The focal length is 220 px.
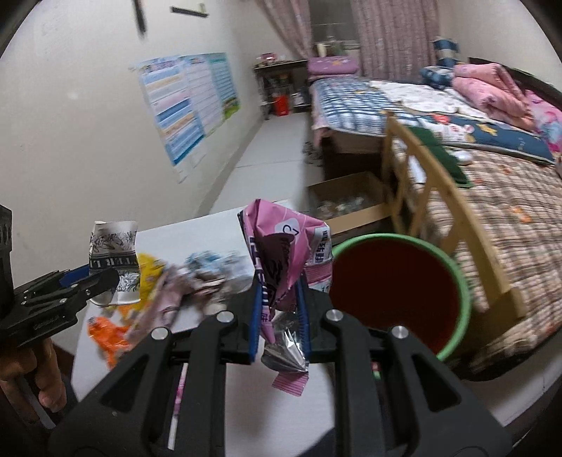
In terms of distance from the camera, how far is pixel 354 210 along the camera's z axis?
2.897 feet

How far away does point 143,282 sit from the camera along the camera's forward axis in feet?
1.064

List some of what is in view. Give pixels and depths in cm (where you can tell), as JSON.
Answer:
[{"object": "orange wrapper", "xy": [108, 333]}, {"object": "bin", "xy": [456, 281], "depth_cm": 23.8}]

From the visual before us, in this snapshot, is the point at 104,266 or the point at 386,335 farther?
the point at 104,266

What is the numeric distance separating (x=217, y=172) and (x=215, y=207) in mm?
278

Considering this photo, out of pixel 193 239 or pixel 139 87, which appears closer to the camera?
pixel 193 239

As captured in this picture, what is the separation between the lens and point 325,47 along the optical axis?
2.123 metres

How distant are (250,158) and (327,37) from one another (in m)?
2.099

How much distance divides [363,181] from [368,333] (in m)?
0.918

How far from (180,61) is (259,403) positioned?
152.0cm

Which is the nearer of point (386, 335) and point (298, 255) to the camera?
point (386, 335)

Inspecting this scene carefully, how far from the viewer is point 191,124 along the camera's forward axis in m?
1.138

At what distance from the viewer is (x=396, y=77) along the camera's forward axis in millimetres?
2175

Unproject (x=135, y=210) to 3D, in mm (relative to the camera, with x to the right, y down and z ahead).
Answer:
(-600, -42, 759)

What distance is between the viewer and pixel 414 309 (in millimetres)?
352

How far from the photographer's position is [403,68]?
6.743 ft

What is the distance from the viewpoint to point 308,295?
0.093 meters

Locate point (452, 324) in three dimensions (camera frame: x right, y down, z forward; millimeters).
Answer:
(256, 153, 216)
